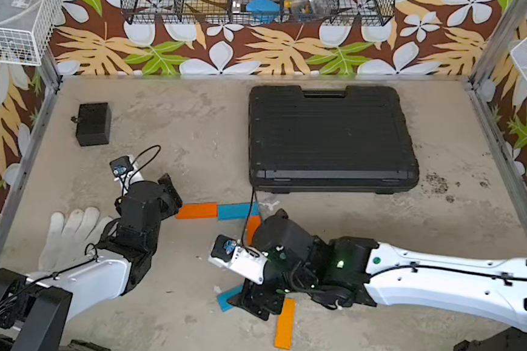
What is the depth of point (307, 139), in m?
1.01
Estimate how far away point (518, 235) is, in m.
0.95
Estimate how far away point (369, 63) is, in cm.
124.1
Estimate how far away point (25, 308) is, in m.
0.48
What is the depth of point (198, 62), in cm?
124.0
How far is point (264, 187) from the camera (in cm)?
98.5
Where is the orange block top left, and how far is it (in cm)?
(196, 210), 98.5 cm
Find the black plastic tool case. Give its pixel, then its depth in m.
(355, 138), 1.008 m
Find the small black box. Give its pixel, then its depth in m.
(93, 120), 1.087 m
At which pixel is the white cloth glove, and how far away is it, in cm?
(67, 239), 92.7 cm
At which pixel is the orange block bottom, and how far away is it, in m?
(283, 337), 0.813 m
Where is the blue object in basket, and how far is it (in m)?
(264, 9), 0.964 m
